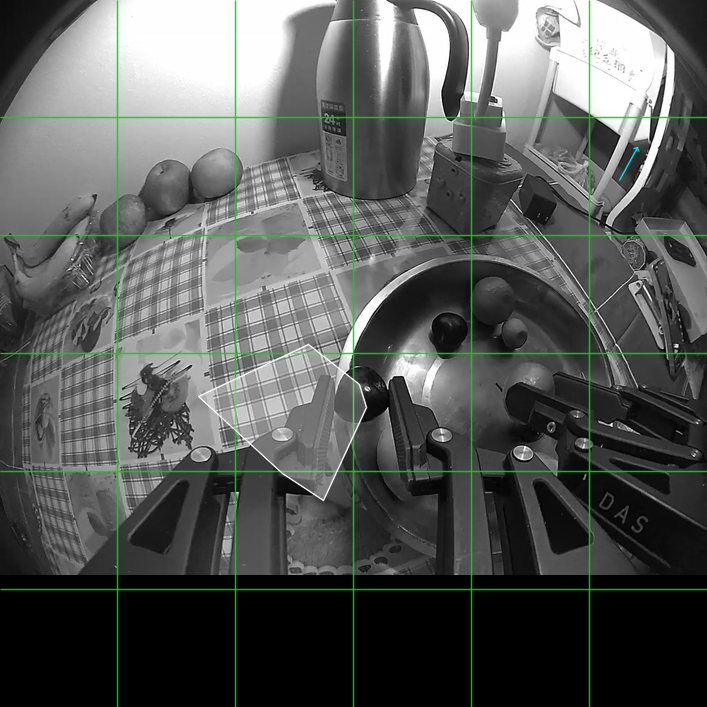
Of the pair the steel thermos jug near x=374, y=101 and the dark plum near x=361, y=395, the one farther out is the steel thermos jug.
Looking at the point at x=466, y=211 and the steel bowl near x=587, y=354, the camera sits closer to the steel bowl near x=587, y=354.
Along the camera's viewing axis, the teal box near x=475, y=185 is 21.3 cm out.
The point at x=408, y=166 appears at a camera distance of 28.5 cm.
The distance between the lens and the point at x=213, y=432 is 16.9 cm.
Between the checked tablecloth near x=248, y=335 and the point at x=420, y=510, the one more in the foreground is the point at x=420, y=510.
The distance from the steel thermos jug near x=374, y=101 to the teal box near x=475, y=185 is 12.7 cm.
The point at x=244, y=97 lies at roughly 26.6 cm from the camera.
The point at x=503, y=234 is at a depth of 28.1 cm.
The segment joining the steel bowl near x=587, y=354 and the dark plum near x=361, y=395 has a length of 21.3 cm.
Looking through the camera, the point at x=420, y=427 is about 8.4 cm away.
